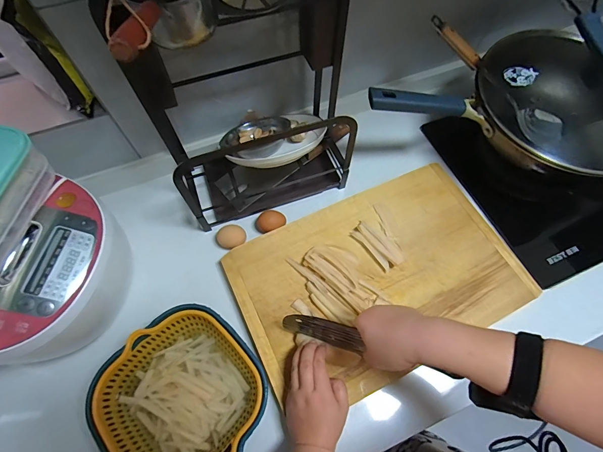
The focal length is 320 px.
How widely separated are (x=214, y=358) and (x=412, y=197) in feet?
1.523

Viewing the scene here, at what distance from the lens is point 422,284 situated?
561mm

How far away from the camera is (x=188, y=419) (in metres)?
0.466

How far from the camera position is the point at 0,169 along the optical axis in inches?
14.43

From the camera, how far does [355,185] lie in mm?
686

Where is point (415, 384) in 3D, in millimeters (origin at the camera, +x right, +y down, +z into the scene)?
(188, 262, 535)

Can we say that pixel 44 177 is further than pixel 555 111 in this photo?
No

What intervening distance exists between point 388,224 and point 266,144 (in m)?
0.270

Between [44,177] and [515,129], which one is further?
[515,129]

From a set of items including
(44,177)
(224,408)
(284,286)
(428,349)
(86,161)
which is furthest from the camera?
(86,161)

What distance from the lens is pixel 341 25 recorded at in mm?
452

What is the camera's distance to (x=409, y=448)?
24.98 inches

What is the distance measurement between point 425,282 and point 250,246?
1.044 ft

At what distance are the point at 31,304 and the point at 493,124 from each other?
2.333ft

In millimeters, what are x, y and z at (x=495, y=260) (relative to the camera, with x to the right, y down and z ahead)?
(352, 63, 588)

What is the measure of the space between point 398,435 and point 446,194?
436mm

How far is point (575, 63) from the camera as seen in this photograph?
23.78 inches

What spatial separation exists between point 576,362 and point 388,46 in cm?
67.9

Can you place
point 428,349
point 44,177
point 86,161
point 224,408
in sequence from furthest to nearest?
point 86,161 → point 224,408 → point 44,177 → point 428,349

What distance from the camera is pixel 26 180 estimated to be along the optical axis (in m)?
0.379

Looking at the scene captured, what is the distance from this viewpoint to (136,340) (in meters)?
0.474

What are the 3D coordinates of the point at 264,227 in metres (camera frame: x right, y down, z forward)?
(-0.070, 0.003, 0.621)
